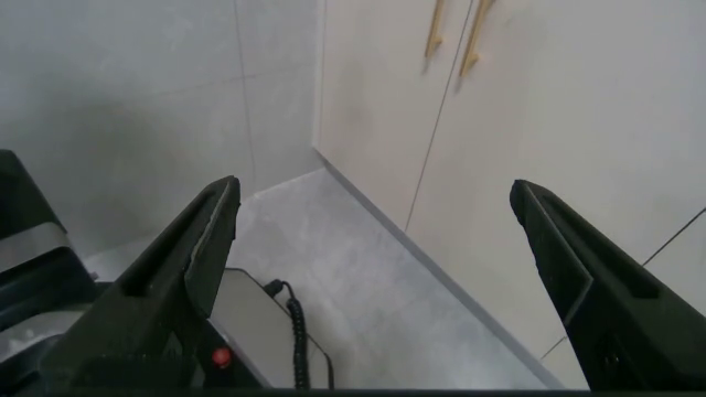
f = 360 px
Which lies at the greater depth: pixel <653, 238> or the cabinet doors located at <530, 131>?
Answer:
the cabinet doors located at <530, 131>
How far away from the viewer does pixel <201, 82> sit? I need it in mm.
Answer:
about 839mm
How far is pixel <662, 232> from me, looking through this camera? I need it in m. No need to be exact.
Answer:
about 0.46m
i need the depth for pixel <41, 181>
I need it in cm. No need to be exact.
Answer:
about 77cm
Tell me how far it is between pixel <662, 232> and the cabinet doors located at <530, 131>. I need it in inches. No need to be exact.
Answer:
about 8in
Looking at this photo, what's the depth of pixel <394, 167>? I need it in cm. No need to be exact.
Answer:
about 88cm
